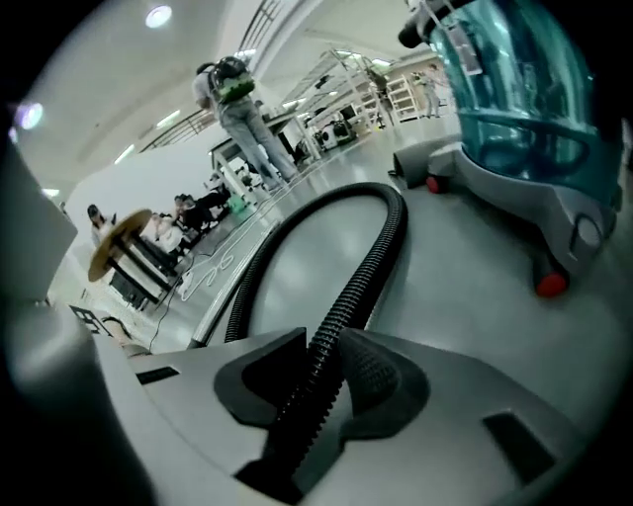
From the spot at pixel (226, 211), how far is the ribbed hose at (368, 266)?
About 4.013 m
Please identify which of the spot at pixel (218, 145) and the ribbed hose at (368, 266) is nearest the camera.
The ribbed hose at (368, 266)
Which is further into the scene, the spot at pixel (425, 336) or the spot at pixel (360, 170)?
The spot at pixel (360, 170)
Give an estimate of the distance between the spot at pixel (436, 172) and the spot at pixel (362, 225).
About 0.207 m
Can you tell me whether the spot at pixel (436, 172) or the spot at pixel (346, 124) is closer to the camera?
The spot at pixel (436, 172)
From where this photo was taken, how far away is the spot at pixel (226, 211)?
About 3.264 m
